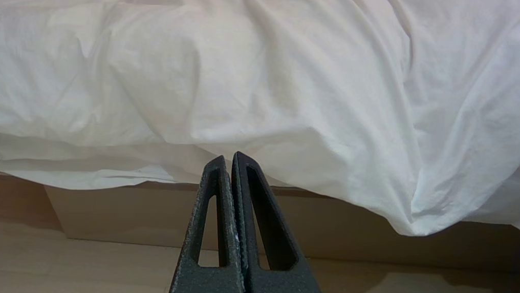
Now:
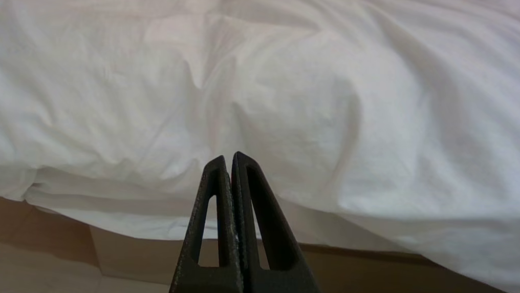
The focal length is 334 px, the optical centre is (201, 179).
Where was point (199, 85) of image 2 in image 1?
[87, 55]
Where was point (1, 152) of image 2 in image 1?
out of view
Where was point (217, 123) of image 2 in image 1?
[102, 83]
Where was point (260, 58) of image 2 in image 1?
[129, 29]
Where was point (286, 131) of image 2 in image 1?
[150, 83]
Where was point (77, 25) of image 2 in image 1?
out of view
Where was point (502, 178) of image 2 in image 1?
[297, 101]
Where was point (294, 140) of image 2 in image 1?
[158, 90]
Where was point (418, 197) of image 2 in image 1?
[246, 124]
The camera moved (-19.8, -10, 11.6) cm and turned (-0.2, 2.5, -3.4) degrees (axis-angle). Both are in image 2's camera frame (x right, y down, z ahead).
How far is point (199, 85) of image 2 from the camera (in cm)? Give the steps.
In image 1: (87, 55)
Lens distortion: small
Corrected for the turn = (87, 55) rotated by (0.2, -2.5, 3.4) degrees = (78, 45)
Disparity in x = 78 − 199 = -121 px
Pixels from centre = 78 − 201 = -123 px
Depth = (focal length × move right − pixels from centre × move ahead) ÷ disparity = (334 × (-19.8) − (-123) × 11.6) ÷ (-121) = (-6613.2 − (-1426.8)) ÷ (-121) = -5186.4 ÷ (-121) = 42.9 cm
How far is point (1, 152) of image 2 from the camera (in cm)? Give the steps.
In image 1: out of view, so can't triangulate
Depth ≈ 44.5 cm
